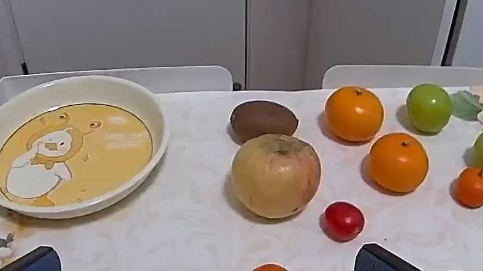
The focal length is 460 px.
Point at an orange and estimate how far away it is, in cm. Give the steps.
Location: (355, 112)
Endpoints: (354, 86), (354, 142)
Size in pixels = 142 − 86 = 56 px
True size ≈ 5.5 cm
Distance from the camera = focal length × true size ÷ size in pixels = 460 × 5.5 ÷ 56 = 45.2 cm
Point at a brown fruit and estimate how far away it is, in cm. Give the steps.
Location: (256, 118)
Endpoints: (230, 124), (294, 114)
Size in pixels = √((294 − 230)² + (124 − 114)²) = 65 px
True size ≈ 6.4 cm
Distance from the camera = focal length × true size ÷ size in pixels = 460 × 6.4 ÷ 65 = 45.3 cm
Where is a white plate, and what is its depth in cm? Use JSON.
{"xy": [106, 90], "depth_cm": 49.2}
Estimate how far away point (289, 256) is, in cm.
35.2
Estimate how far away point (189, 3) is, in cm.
133.2
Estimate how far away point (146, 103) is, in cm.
46.9
